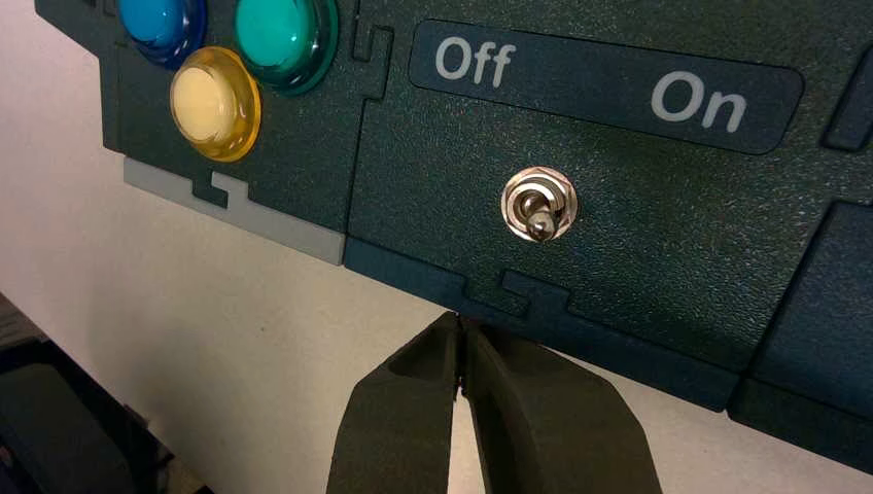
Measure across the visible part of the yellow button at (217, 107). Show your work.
Physical span: about 3.0 cm
Edge pixels: (186, 60), (247, 151)
Span in the image = sqrt((247 - 186)^2 + (151 - 60)^2) = 110 px
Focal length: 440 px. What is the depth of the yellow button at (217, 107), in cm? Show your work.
Depth = focal length * physical span / span in the image = 440 * 3.0 / 110 = 12.0 cm
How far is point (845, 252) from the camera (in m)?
0.077
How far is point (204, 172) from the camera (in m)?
0.141
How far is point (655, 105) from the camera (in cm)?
8.5
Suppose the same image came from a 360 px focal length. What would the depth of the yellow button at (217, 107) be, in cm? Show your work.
Depth = focal length * physical span / span in the image = 360 * 3.0 / 110 = 9.8 cm
